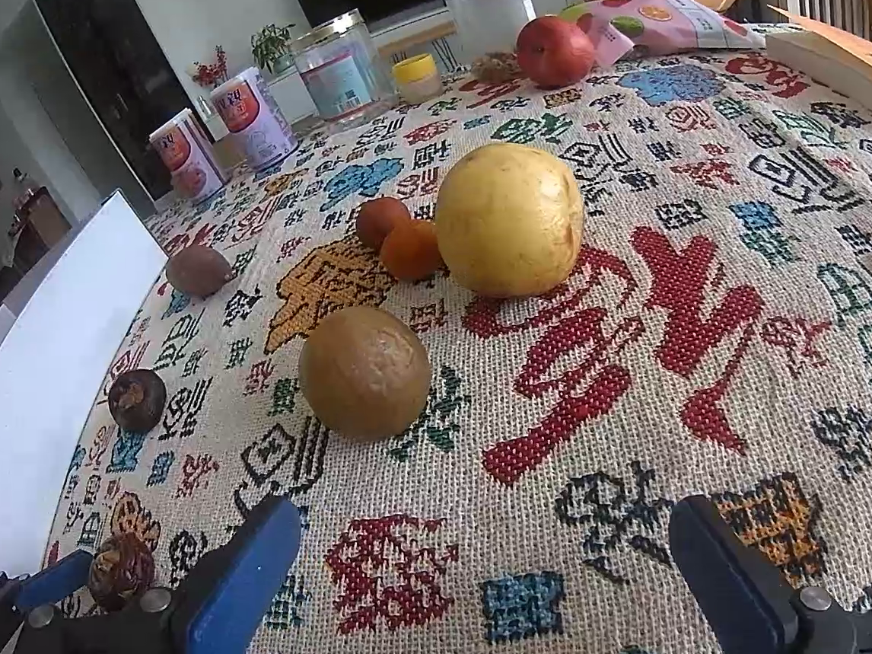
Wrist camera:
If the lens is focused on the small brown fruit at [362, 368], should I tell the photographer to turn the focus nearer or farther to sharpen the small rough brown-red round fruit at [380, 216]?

Farther

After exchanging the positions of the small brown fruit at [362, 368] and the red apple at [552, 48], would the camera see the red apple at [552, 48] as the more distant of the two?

No

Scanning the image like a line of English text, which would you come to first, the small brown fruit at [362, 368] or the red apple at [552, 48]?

The small brown fruit

